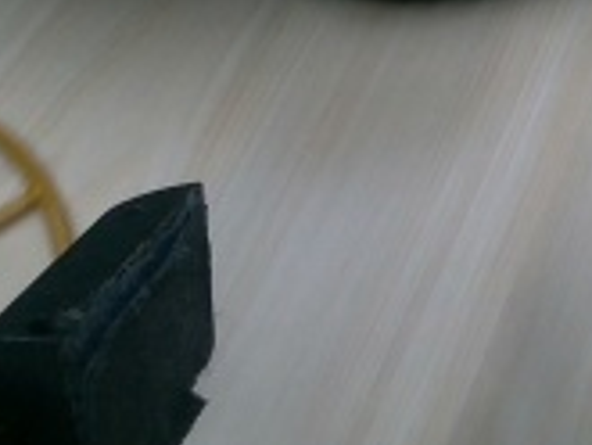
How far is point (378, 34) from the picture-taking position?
22.4 centimetres

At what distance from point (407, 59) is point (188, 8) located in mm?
70

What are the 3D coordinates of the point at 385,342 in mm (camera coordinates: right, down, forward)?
(22, 29, 186)

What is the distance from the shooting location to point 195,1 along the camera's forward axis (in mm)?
242

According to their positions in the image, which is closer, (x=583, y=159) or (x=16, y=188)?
(x=583, y=159)

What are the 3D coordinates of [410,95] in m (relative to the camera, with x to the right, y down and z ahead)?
(0.032, -0.035, 0.213)

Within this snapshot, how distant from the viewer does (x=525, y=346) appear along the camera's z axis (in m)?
0.179

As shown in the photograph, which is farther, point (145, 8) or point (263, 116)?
point (145, 8)

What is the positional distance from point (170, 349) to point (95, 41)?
17.6cm

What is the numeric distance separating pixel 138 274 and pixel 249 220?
0.126 m

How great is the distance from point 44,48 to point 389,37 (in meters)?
0.104

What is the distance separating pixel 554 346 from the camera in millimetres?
177

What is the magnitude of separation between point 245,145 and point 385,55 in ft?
0.155

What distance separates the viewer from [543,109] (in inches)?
8.00

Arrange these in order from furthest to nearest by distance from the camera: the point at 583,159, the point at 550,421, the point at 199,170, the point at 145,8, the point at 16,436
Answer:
1. the point at 145,8
2. the point at 199,170
3. the point at 583,159
4. the point at 550,421
5. the point at 16,436

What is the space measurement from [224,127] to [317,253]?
4.8 cm

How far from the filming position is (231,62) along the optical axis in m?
0.230

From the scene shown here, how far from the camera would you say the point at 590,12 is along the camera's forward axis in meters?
0.213

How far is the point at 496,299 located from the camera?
0.606 ft

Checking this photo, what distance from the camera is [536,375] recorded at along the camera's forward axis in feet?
0.576

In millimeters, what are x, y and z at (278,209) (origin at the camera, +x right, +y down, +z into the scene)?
(-4, -3, 207)

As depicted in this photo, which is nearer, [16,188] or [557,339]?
[557,339]

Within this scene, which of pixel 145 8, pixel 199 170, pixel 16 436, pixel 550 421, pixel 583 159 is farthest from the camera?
pixel 145 8
